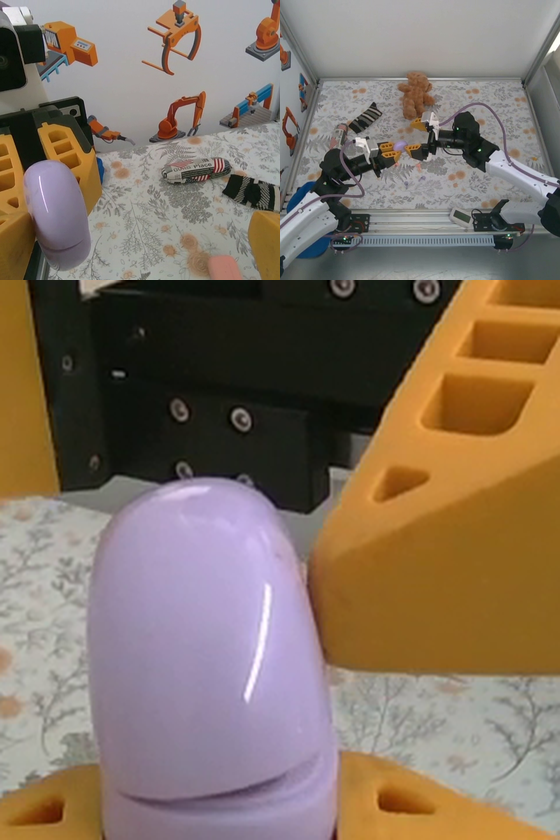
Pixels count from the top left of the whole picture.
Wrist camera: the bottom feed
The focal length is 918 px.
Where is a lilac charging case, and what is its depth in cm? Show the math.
Location: (205, 706)
Edge pixels: (98, 761), (336, 736)
Span in pixels = √((336 − 98)² + (761 − 736)²) = 239 px
Physical span ≈ 2.0 cm
Distance = focal length × physical span / span in pixels = 918 × 2.0 / 239 = 7.7 cm
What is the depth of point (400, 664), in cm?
10.1
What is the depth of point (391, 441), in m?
0.102
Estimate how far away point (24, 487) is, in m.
0.189
